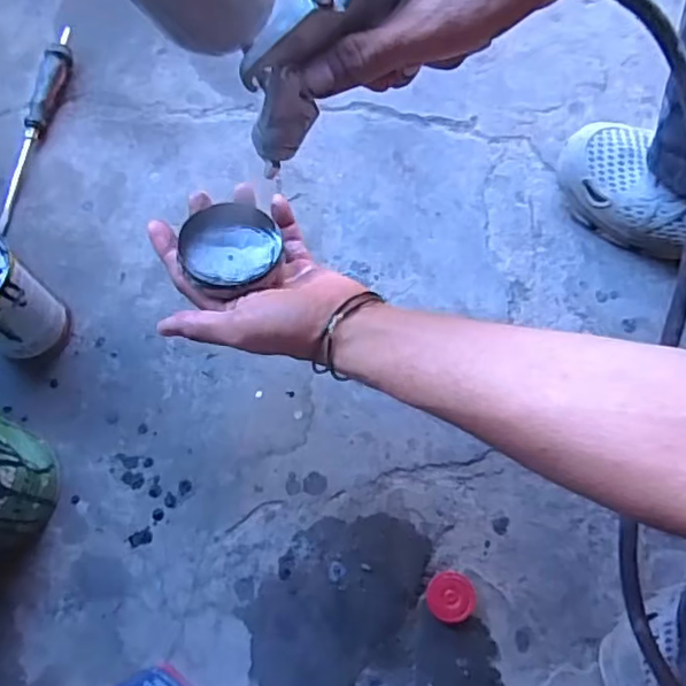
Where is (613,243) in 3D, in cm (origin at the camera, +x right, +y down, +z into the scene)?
(25.2, -9.3, 64.8)

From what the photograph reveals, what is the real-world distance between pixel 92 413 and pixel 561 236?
0.468m

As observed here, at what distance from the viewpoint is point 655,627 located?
0.524 meters

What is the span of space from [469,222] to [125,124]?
370 millimetres

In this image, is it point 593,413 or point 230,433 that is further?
point 230,433

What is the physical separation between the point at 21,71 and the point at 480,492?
25.54 inches

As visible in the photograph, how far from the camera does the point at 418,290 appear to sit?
634mm

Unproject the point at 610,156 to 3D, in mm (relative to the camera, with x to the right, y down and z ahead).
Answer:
(241, -168, 626)

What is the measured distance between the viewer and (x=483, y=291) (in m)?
0.635

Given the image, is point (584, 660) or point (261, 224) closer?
point (261, 224)

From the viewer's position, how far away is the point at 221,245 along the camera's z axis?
0.493 m

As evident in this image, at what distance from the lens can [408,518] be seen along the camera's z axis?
22.51 inches

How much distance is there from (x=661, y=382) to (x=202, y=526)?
1.264ft

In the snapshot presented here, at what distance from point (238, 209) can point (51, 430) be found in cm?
27.1

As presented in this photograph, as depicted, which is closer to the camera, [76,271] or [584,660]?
[584,660]

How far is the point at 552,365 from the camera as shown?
1.157ft

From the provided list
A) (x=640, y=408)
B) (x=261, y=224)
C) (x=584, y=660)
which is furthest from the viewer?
(x=584, y=660)

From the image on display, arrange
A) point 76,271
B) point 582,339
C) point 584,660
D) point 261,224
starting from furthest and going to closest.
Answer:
point 76,271 > point 584,660 > point 261,224 > point 582,339

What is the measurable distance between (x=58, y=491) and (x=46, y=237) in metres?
0.252

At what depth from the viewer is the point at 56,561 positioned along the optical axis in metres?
0.549

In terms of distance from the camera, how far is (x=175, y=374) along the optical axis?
605 mm

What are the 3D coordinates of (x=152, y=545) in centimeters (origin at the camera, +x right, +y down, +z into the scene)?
(-16.3, 17.3, 55.6)

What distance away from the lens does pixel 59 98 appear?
2.301ft
